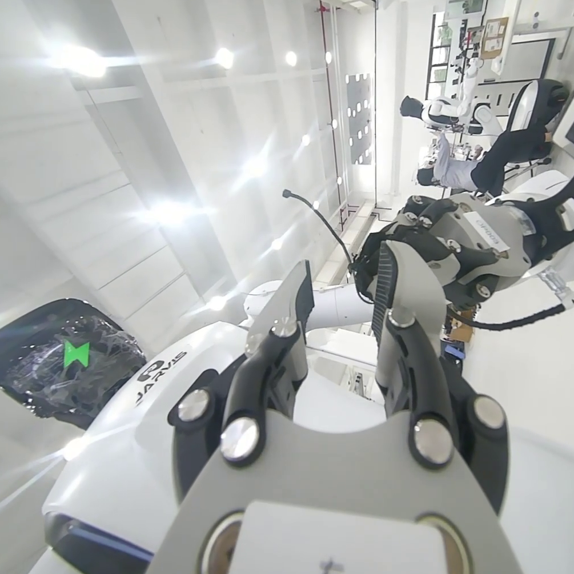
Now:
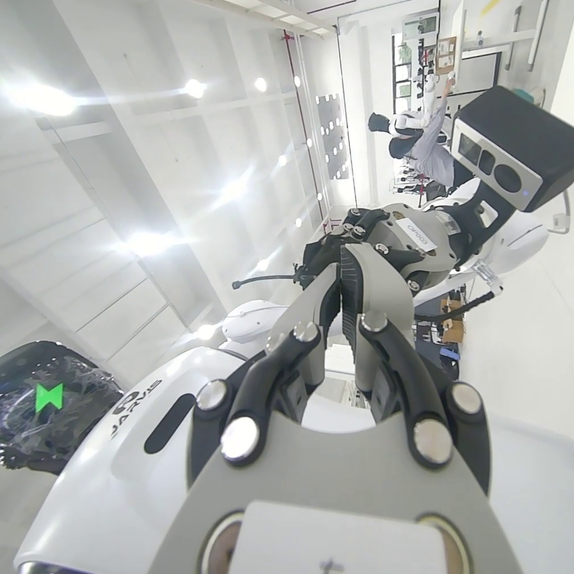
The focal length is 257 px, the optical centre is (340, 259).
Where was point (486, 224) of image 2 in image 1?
[570, 226]
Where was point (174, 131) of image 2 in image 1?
[202, 101]
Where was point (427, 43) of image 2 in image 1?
[471, 24]
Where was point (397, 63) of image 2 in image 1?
[435, 44]
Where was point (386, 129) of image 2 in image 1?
[418, 115]
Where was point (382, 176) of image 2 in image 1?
[406, 164]
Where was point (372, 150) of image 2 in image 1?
[398, 137]
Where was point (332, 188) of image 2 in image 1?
[353, 173]
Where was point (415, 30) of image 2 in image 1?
[459, 9]
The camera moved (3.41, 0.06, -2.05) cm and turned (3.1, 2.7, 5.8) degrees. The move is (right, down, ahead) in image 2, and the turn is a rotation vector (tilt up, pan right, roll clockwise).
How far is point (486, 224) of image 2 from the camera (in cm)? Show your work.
Same point in image 1: (570, 226)
Lens distortion: small
With the camera's turn undone = (570, 226) rotated by (-3.1, -2.7, -5.8) degrees = (544, 220)
Parallax in x = 544 - 486 = 58 px
Pixels from centre = 544 - 340 = 204 px
Depth = (focal length * move right - pixels from centre * move ahead) / parallax = (257 * 3.41 - 204 * (-2.05)) / 58 = (876.37 - (-418.2)) / 58 = 1294.57 / 58 = 22.3 cm
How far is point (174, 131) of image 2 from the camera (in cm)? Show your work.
Same point in image 1: (202, 101)
Lens distortion: small
With the camera's turn undone = (202, 101) rotated by (-3.1, -2.7, -5.8) degrees = (176, 131)
Parallax in x = 176 - 174 = 2 px, too small to triangulate
Depth by eye: about 389.3 cm
